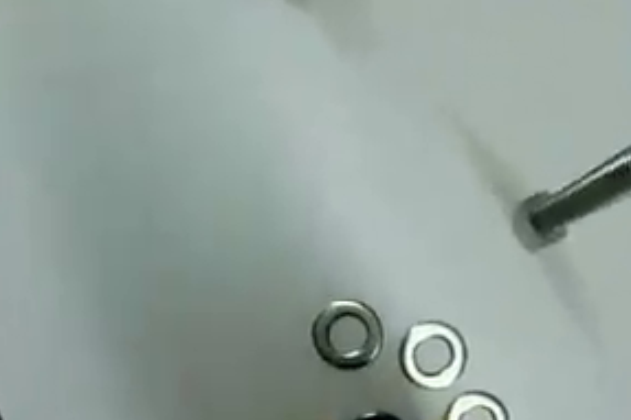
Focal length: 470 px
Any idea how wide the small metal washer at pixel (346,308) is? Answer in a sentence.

I'd estimate 0.8 inches.

